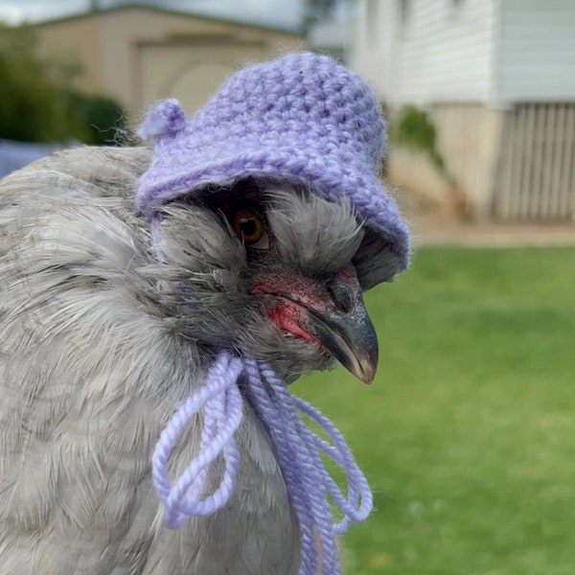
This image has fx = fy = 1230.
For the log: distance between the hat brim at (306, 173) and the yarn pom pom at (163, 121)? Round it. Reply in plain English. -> That's roughly 6 centimeters.
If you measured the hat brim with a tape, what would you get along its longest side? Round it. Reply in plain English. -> 7 centimeters, roughly.
